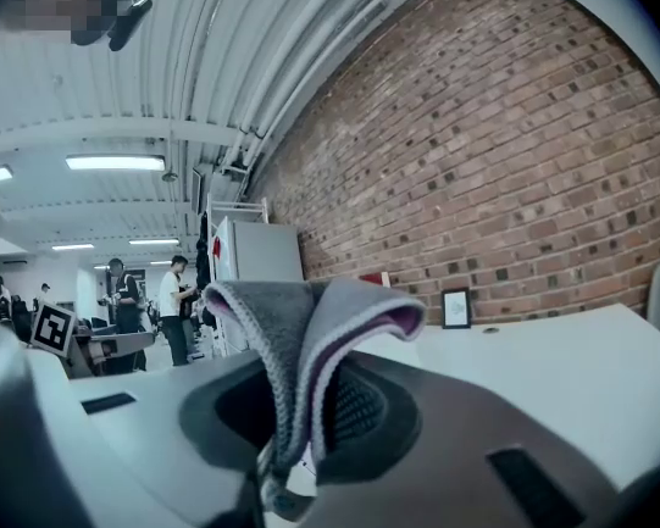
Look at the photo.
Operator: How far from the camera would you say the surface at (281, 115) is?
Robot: Roughly 131.4 centimetres.
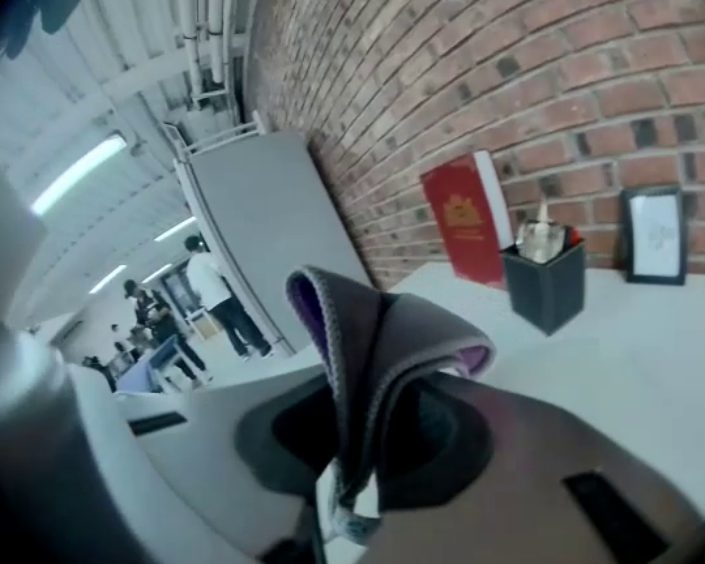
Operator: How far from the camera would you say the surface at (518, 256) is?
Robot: Roughly 20.8 centimetres.
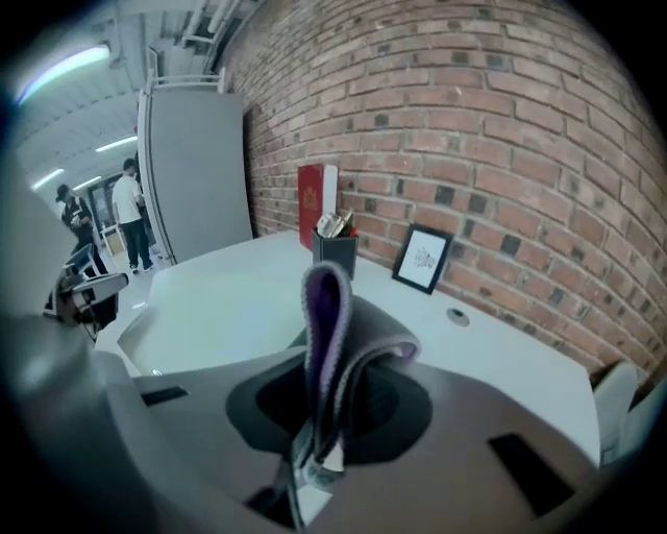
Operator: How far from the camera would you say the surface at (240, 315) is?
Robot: Roughly 28.1 centimetres.
